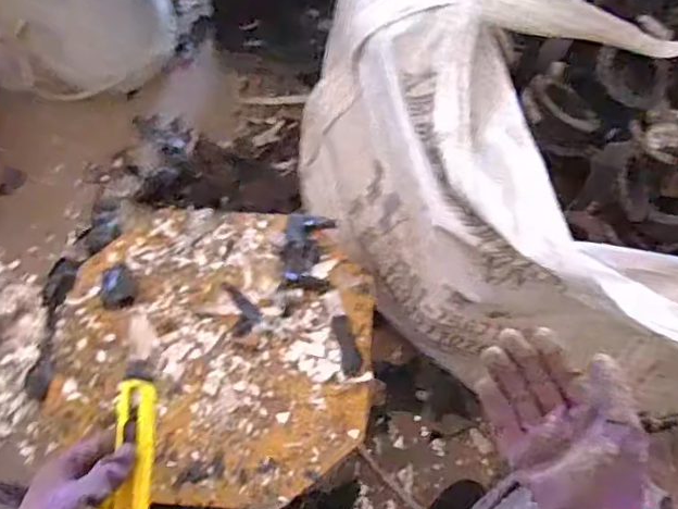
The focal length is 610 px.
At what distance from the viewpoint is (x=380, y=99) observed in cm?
80.2

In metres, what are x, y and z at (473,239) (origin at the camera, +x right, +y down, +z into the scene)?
(0.156, -0.013, 0.718)

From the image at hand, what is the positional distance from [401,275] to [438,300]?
6.5 cm

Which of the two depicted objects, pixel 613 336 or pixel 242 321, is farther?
pixel 613 336

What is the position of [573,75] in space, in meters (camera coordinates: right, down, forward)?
(0.365, -0.270, 0.999)

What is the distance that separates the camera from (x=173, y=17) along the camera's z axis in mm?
1295

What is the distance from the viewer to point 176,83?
4.123 feet

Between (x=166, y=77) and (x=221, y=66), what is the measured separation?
0.117 meters

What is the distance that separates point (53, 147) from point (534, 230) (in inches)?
35.94

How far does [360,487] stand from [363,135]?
0.514 metres

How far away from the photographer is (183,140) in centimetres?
119.2

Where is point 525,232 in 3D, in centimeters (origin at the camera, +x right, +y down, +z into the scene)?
(20.4, -2.0, 67.7)

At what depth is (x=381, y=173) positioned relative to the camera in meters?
0.845

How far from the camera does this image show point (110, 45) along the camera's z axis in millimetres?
1213

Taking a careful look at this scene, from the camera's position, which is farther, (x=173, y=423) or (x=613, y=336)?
(x=613, y=336)

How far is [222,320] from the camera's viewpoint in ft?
2.379

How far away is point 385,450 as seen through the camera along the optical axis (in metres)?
0.920

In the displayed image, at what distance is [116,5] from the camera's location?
3.883 ft

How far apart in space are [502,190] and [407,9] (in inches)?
10.21

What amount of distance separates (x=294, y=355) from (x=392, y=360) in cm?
32.1
